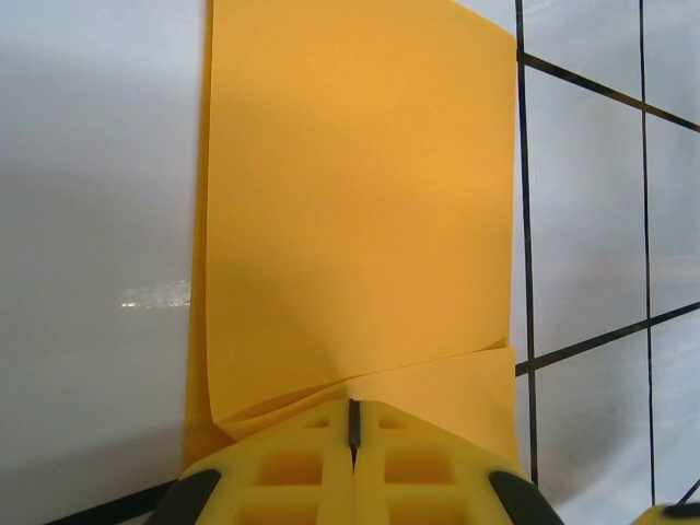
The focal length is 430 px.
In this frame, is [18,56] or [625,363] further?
[625,363]

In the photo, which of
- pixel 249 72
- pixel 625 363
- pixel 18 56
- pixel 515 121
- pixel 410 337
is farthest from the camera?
pixel 625 363

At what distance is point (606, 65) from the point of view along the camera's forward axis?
0.572ft

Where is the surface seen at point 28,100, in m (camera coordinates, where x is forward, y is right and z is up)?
(0.063, -0.047, 0.024)

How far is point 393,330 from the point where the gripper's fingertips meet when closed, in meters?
0.023

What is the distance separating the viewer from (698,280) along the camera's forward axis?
0.243 meters

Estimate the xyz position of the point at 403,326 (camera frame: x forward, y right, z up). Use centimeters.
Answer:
(10.7, 1.4, -1.5)

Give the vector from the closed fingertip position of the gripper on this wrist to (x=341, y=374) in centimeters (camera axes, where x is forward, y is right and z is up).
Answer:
(0.2, -0.3, 1.0)

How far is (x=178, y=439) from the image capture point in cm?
7.6

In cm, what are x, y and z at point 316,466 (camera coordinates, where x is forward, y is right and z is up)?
(7.2, -0.5, -3.4)

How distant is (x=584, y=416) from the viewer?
0.536 feet

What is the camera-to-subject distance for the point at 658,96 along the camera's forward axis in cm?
20.8

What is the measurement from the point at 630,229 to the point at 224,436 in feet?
0.617

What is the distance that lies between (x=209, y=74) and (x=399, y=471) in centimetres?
7.8

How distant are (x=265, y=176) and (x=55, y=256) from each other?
0.125 feet

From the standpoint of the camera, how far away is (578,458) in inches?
6.32

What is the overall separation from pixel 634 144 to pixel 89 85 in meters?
0.211

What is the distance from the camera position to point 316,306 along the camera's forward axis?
92 millimetres

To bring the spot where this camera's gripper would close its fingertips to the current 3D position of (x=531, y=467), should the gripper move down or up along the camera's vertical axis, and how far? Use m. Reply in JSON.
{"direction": "down", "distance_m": 0.033}

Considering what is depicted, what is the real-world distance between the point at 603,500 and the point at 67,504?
0.623 ft

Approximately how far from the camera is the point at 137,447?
72mm

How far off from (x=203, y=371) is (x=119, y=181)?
3.6 centimetres

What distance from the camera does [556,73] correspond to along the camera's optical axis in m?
0.151

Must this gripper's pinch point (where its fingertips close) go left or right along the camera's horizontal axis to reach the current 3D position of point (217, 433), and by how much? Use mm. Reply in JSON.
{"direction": "left", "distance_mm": 26}

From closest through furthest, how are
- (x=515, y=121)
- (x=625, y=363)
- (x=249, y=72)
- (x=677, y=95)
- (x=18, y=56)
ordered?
1. (x=18, y=56)
2. (x=249, y=72)
3. (x=515, y=121)
4. (x=625, y=363)
5. (x=677, y=95)

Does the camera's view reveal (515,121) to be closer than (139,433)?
No

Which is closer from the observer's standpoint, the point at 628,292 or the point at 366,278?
the point at 366,278
